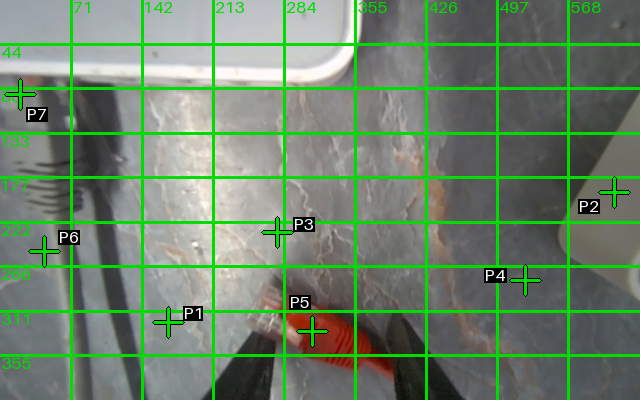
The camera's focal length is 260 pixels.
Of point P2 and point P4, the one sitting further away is point P4.
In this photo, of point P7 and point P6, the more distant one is point P6.
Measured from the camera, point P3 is 8.9 cm away.
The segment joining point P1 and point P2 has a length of 14.9 cm.
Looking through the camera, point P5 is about 8.7 cm away.
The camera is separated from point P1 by 10.2 cm.
